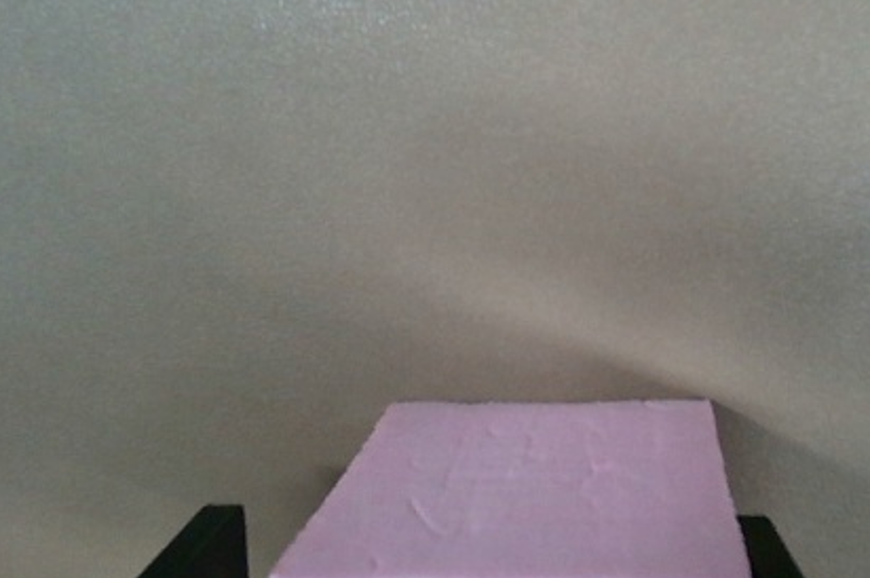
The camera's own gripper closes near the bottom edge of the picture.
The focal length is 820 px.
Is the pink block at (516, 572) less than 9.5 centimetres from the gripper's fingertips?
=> yes
